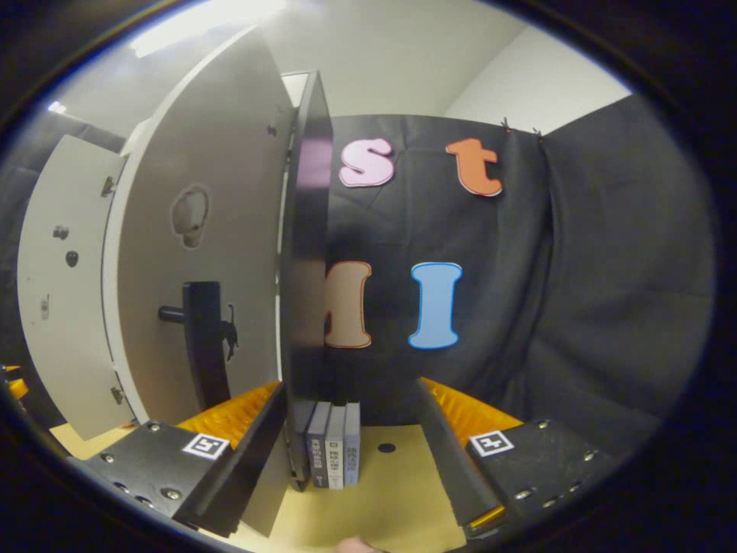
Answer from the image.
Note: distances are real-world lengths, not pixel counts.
- How far is point (477, 157) away from point (355, 116)? No need to be exact.
- around 497 mm
- Is point (271, 434) farther from the camera than point (477, 157), or is it the other way around?
- point (477, 157)
- Please report the distance between the lens and point (518, 306). No need to be exact.
- around 729 mm
- Guess how far point (378, 261) is from the lens. No need to be exact.
- around 758 mm
- Point (355, 116) — depth? No need to be exact.
- around 776 mm
- I want to know how far point (541, 253) is from the camera. No need to be exact.
- around 725 mm
- Could you estimate how far point (541, 231) is from the camera? No need to be exact.
- around 714 mm
- Say how far point (271, 434) is from point (378, 261). No need to be exact.
- around 682 mm
